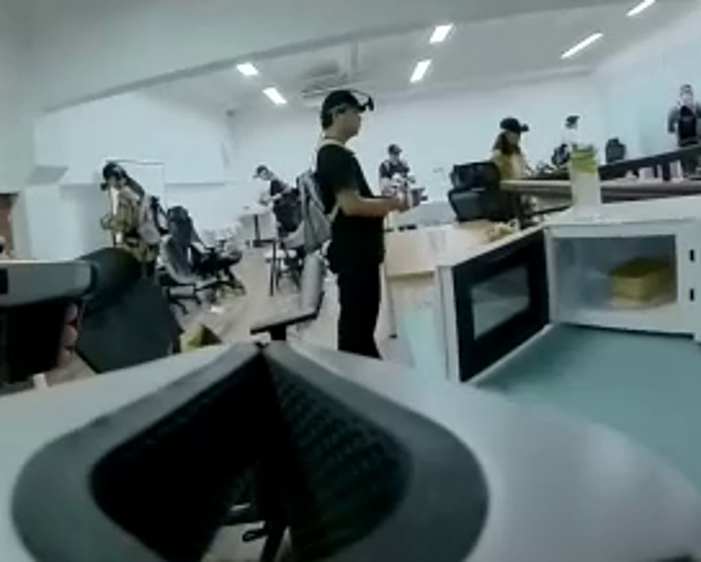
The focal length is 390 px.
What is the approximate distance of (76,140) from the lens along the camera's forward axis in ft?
9.11

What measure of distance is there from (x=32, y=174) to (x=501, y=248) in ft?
10.71

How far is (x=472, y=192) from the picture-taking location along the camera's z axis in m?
2.82

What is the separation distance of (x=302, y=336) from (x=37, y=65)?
311.3cm

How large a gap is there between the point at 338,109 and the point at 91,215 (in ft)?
8.76

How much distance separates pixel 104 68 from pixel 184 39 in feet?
2.28

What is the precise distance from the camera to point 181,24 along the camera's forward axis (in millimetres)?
2082

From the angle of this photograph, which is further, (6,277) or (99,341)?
(99,341)

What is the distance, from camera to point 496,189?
2.62m

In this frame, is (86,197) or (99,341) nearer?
(99,341)

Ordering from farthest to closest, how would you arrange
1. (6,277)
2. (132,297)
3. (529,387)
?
(132,297) → (529,387) → (6,277)

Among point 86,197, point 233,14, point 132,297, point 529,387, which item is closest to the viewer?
point 529,387

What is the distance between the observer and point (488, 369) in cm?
85.5

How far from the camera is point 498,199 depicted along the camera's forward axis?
2614 mm

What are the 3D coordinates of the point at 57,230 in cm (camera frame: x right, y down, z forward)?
(-243.1, -27.5, 273.1)

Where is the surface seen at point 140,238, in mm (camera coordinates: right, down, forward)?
(-1679, -268, 2878)

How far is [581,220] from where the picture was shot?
0.87m

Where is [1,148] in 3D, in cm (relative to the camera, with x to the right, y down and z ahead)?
(-256.7, -80.2, 205.9)

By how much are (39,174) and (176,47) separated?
156.9cm

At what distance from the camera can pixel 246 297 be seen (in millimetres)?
4231

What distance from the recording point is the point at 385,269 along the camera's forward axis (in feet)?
6.16

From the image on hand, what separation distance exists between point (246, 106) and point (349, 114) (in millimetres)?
3257
